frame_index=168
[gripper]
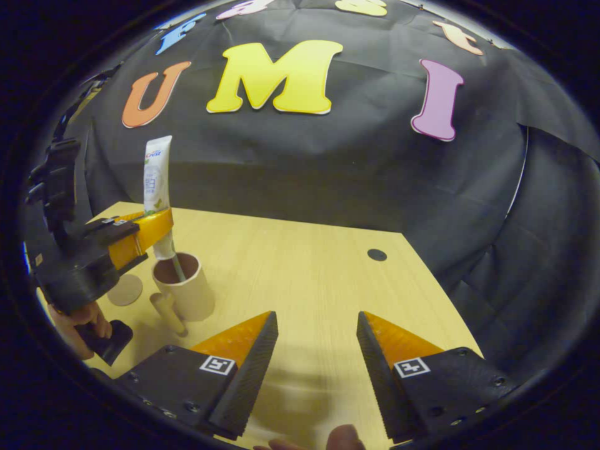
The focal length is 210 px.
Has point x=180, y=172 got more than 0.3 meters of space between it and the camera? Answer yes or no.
Yes

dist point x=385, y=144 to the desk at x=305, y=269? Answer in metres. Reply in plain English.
About 0.410 meters.

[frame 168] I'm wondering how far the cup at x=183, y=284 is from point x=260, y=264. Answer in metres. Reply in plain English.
Straight line: 0.213 meters.

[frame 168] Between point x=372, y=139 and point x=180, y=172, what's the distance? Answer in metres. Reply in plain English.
Around 0.584 meters, point to point.

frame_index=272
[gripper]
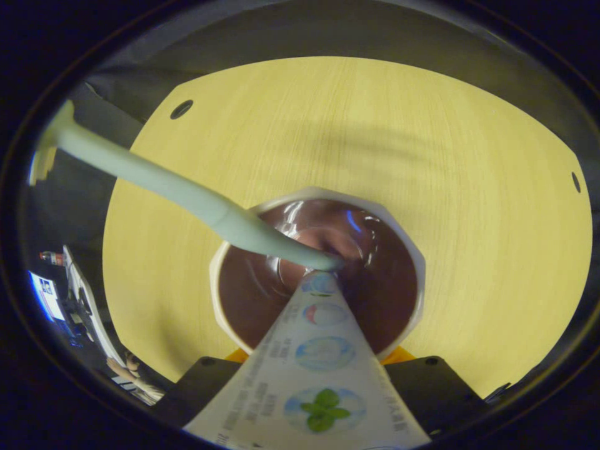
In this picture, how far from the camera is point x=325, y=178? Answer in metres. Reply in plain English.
0.200 meters, roughly.

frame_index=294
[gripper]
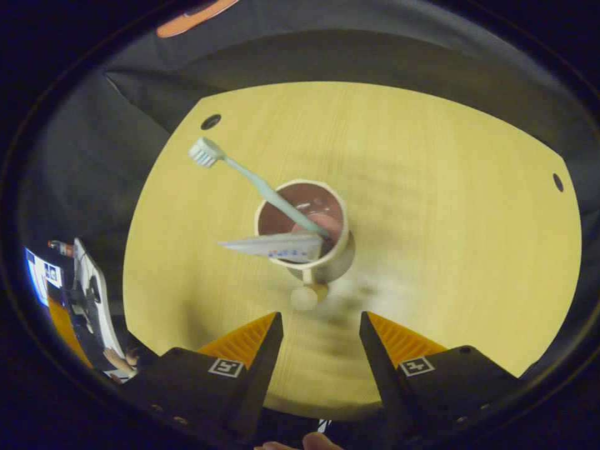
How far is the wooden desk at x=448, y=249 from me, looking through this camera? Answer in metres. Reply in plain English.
The camera is 0.218 meters from the wooden desk at x=448, y=249.

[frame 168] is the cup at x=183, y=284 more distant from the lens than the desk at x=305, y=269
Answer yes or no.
No

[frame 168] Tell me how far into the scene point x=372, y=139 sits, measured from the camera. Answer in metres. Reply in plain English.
I'd say 0.451 meters.

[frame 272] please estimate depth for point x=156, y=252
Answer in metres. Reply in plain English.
Estimated at 0.231 meters.

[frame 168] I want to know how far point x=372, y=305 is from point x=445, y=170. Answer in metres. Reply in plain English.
Best guess: 0.478 meters.

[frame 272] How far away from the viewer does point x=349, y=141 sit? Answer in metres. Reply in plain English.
Maybe 0.203 meters.

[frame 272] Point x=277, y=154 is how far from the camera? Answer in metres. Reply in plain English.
That's 0.216 meters.

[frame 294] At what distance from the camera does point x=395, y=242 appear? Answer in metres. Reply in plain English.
Depth: 0.239 meters.

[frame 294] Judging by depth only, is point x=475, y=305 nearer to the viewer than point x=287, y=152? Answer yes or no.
Yes

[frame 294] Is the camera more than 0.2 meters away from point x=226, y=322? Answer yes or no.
Yes

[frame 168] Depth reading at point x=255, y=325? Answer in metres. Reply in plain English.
Point x=255, y=325 sits about 0.119 meters away.

